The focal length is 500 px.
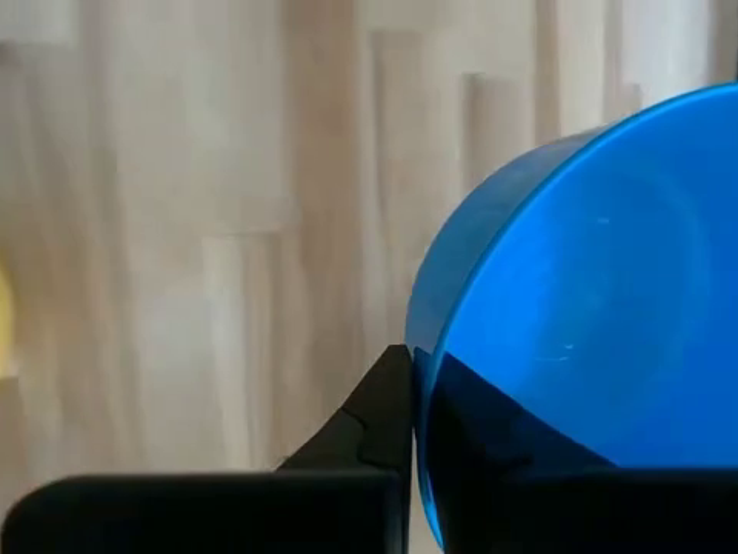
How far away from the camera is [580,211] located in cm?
13.1

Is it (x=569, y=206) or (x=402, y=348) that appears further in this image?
(x=569, y=206)

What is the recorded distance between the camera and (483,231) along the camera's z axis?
8.9 cm

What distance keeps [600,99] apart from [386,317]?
17.6 cm

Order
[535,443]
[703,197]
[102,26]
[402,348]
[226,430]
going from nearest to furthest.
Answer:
[535,443] → [402,348] → [703,197] → [102,26] → [226,430]

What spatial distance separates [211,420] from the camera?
0.258 meters

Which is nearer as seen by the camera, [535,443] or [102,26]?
[535,443]

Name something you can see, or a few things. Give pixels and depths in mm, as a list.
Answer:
- blue bowl (641,293): 143 mm

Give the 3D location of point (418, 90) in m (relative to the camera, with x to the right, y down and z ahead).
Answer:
(0.026, -0.096, 0.261)

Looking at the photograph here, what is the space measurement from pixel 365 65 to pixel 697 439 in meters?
0.211

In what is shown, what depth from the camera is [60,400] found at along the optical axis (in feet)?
0.780

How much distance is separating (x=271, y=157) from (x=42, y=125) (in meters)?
0.099

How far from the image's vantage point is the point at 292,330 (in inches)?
10.33

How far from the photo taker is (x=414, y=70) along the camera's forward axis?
0.849 feet

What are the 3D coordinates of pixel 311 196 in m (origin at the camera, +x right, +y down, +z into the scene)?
(-0.029, -0.041, 0.255)

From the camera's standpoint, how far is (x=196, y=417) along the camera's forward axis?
0.256m

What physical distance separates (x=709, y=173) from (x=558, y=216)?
0.036 meters

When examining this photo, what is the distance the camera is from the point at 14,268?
0.736 ft
